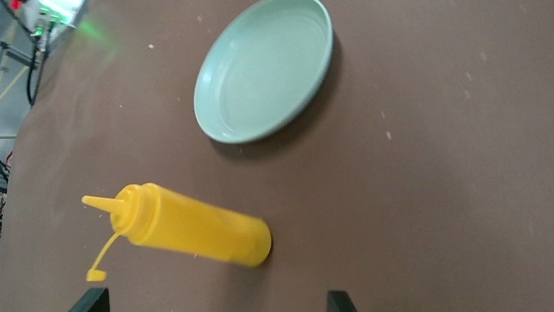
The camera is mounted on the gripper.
Which way does the yellow squeeze bottle near 155,217 travel if it's shoved inward, toward the photo's middle, right or left?
=> Right.
As the wrist camera sees it, which direction, left or right, takes the gripper away from contact with the yellow squeeze bottle near 155,217?
=> Right.
